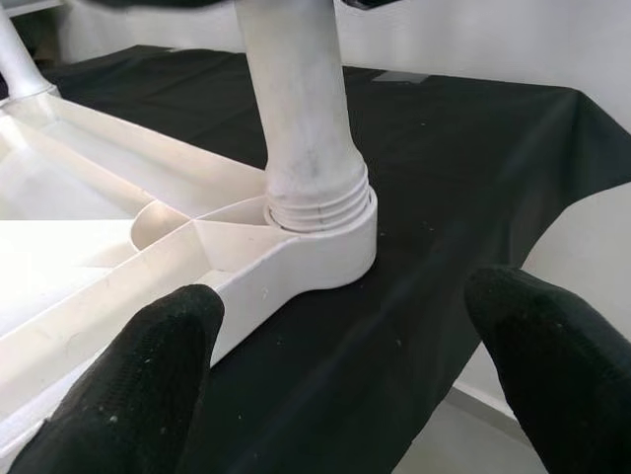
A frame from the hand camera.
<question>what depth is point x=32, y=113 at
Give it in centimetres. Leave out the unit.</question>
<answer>46.1</answer>
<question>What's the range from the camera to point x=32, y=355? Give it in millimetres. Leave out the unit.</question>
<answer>176</answer>
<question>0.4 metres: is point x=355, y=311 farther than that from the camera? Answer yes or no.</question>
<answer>no</answer>
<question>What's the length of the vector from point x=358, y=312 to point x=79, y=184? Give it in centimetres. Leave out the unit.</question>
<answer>24.9</answer>
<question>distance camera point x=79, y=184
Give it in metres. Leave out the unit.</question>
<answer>0.317</answer>
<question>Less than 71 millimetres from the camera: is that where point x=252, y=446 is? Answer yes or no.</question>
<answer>no</answer>
